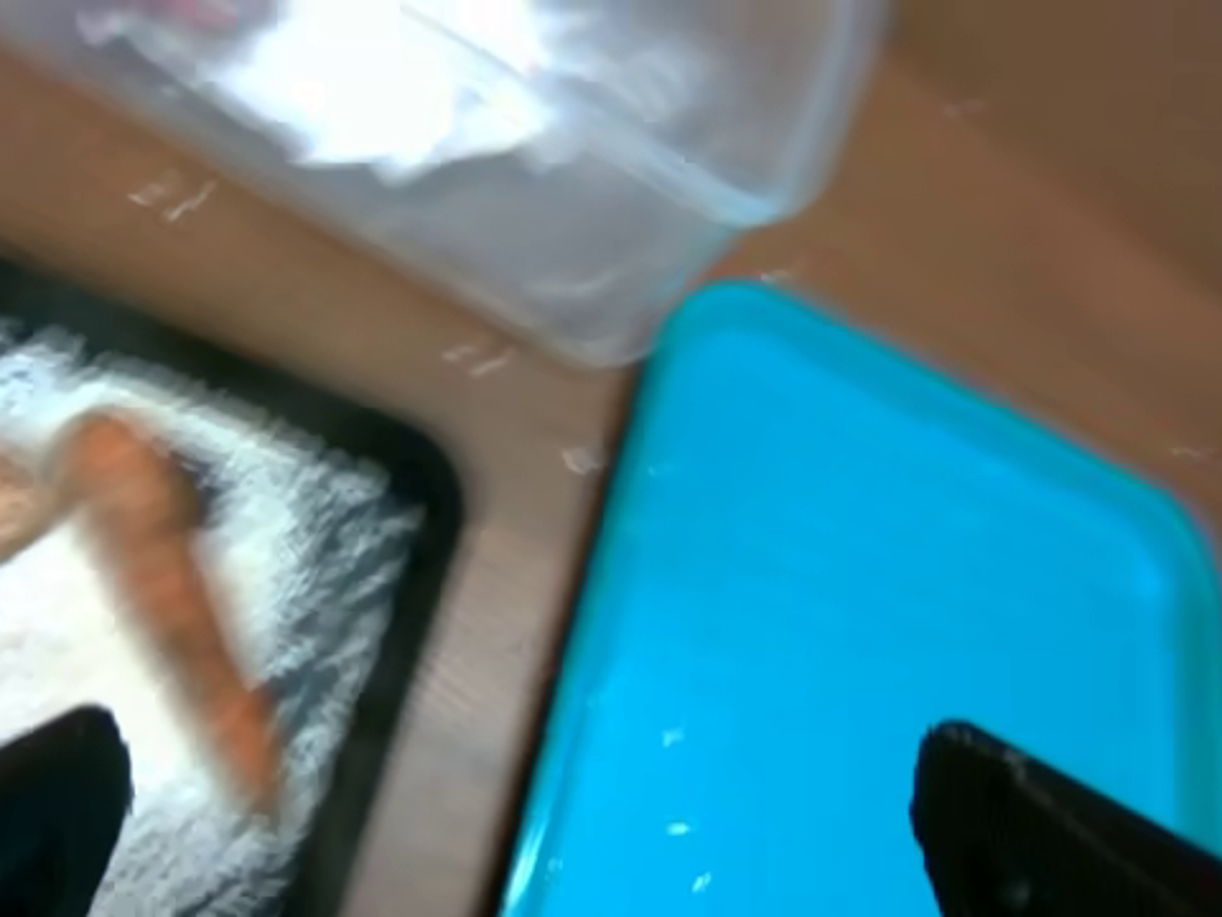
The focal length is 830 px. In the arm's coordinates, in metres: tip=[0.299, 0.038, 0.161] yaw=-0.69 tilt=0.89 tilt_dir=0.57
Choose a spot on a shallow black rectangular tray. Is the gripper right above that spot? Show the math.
Shallow black rectangular tray: at (388, 457)
Going straight down, the gripper lands at: (316, 774)
Gap right in the image ≈ 0.010 m
Gap up in the image ≈ 0.094 m
Image right, in the arm's axes = (cos(yaw), sin(yaw)) = (cos(-0.69), sin(-0.69)) = (0.771, -0.637)
Image up, in the arm's axes = (-sin(yaw), cos(yaw)) = (0.637, 0.771)
Move = gap right · image right + gap up · image up = 0.010 · (0.771, -0.637) + 0.094 · (0.637, 0.771) = (0.068, 0.066) m
New position = tip + move = (0.299, 0.038) + (0.068, 0.066) = (0.367, 0.104) m
Distance to move = √(0.068² + 0.066²) = 0.095 m
Lined up (within 0.02 m)? 0.095 ≥ 0.02, so no
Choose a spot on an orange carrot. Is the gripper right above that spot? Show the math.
Orange carrot: at (179, 599)
Going straight down, the gripper lands at: (316, 774)
Gap right in the image ≈ -0.043 m
Gap up in the image ≈ 0.043 m
Image right, in the arm's axes = (cos(yaw), sin(yaw)) = (cos(-0.69), sin(-0.69)) = (0.771, -0.637)
Image up, in the arm's axes = (-sin(yaw), cos(yaw)) = (0.637, 0.771)
Move = gap right · image right + gap up · image up = -0.043 · (0.771, -0.637) + 0.043 · (0.637, 0.771) = (-0.006, 0.061) m
New position = tip + move = (0.299, 0.038) + (-0.006, 0.061) = (0.293, 0.099) m
Distance to move = √((-0.006)² + 0.061²) = 0.061 m
Lined up (within 0.02 m)? 0.061 ≥ 0.02, so no
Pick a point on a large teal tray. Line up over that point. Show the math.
Large teal tray: at (905, 587)
Going straight down, the gripper lands at: (316, 774)
Gap right in the image ≈ 0.231 m
Gap up in the image ≈ 0.075 m
Image right, in the arm's axes = (cos(yaw), sin(yaw)) = (cos(-0.69), sin(-0.69)) = (0.771, -0.637)
Image up, in the arm's axes = (-sin(yaw), cos(yaw)) = (0.637, 0.771)
Move = gap right · image right + gap up · image up = 0.231 · (0.771, -0.637) + 0.075 · (0.637, 0.771) = (0.226, -0.089) m
New position = tip + move = (0.299, 0.038) + (0.226, -0.089) = (0.525, -0.051) m
Distance to move = √(0.226² + (-0.089)²) = 0.243 m
Lined up already (within 0.02 m)? 0.243 ≥ 0.02, so no
